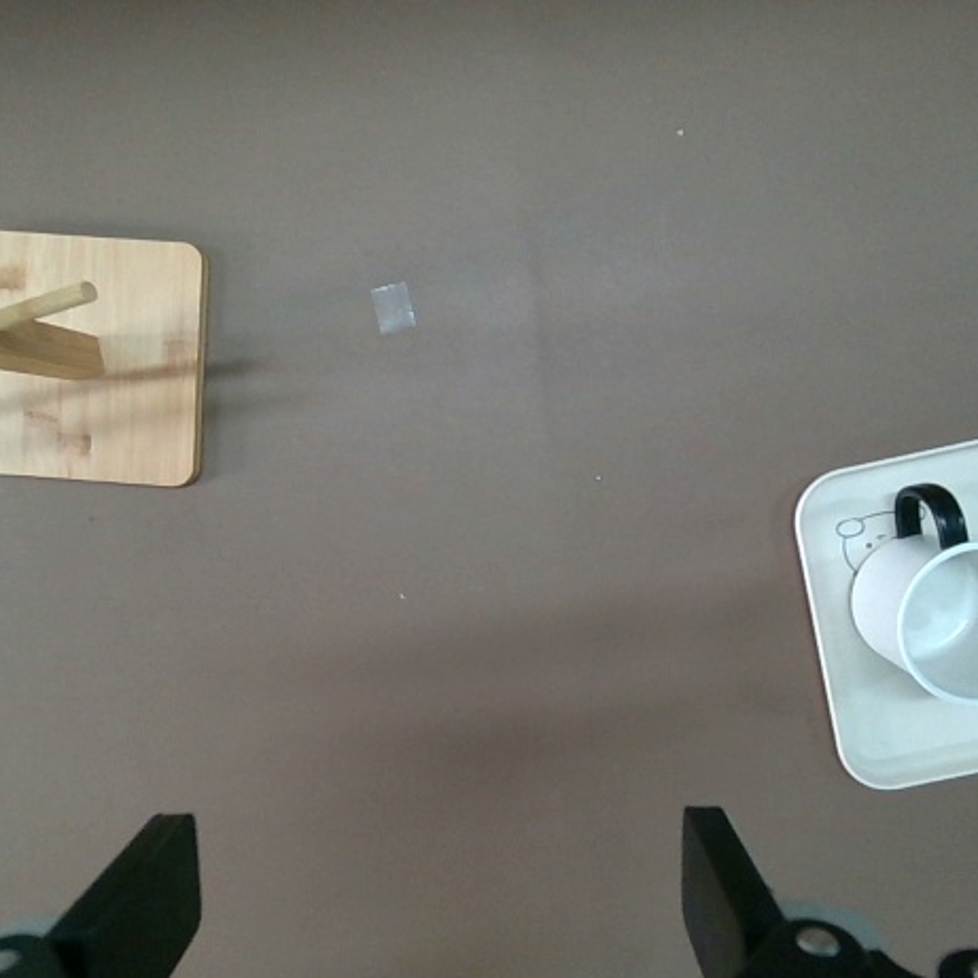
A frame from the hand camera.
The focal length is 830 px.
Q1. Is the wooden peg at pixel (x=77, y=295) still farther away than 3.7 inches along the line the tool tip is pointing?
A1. Yep.

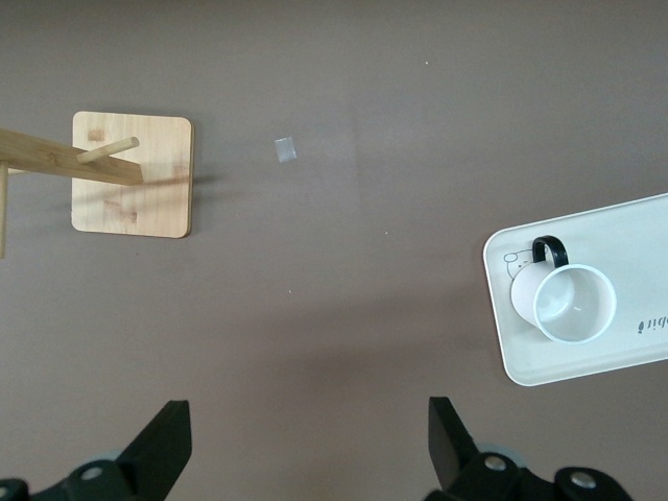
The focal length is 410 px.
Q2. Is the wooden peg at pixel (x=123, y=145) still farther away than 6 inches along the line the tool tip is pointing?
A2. Yep.

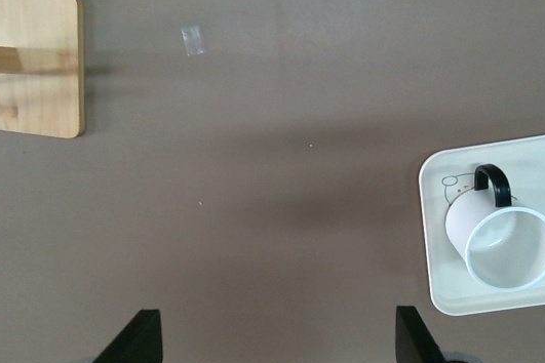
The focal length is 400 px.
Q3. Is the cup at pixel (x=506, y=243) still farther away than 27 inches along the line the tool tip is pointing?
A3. Nope.

